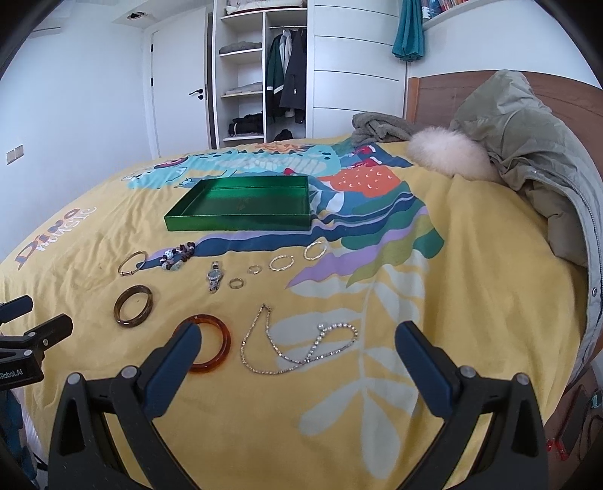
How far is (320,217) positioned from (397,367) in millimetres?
323

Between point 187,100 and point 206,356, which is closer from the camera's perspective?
point 206,356

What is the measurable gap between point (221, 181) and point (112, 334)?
0.479 meters

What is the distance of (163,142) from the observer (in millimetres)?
2098

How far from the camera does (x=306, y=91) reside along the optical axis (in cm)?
137.8

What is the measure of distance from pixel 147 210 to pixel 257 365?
0.524 metres

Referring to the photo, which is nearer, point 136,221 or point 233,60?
point 136,221

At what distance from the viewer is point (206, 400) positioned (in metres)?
0.186

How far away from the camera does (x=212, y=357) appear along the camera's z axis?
0.230 metres

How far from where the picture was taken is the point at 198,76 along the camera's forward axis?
1.548 metres

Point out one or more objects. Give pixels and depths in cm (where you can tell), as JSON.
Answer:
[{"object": "dark brown bangle", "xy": [133, 305]}, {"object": "grey garment", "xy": [377, 128], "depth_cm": 80.7}, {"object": "wristwatch", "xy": [215, 276], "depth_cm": 32.8}, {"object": "green jacket", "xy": [528, 162]}, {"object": "amber bangle", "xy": [211, 343]}, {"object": "empty green tray", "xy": [241, 225], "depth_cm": 42.5}]

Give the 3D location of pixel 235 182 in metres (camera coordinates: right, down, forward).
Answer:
(-0.171, -0.194, 0.593)

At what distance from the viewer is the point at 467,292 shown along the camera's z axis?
0.657ft

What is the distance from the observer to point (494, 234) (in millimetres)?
236

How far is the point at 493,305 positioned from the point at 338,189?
45.2cm

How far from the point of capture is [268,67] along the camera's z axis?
4.351ft

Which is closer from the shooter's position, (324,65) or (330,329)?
(330,329)

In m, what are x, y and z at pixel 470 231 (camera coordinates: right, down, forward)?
(0.234, -0.029, 0.250)
